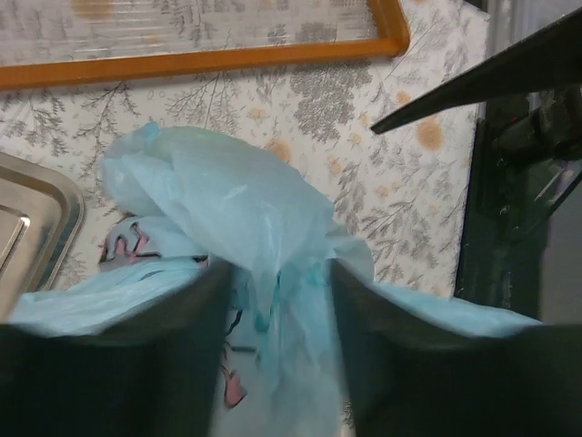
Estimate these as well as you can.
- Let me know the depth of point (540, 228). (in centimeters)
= 46.6
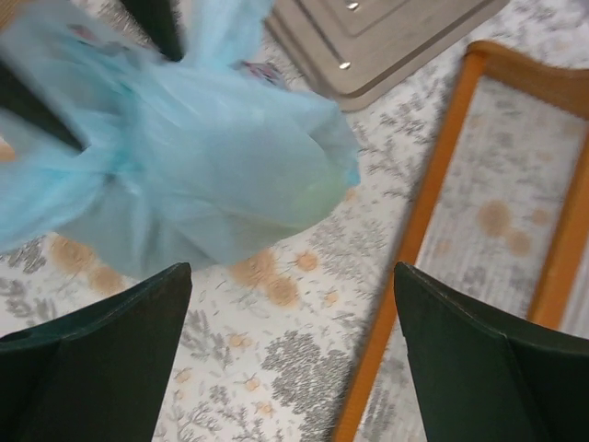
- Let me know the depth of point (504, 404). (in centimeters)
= 7.1
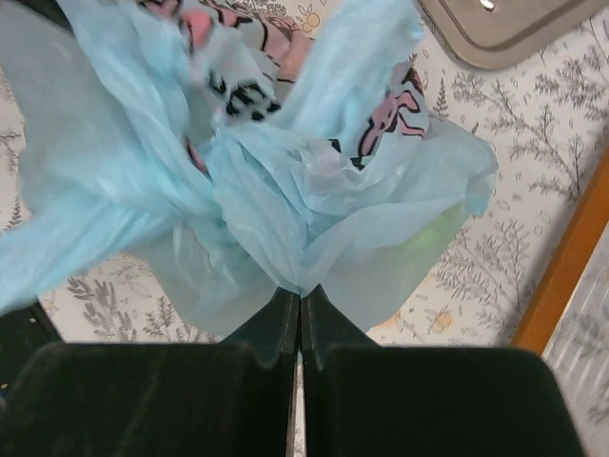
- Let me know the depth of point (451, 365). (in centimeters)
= 3.3
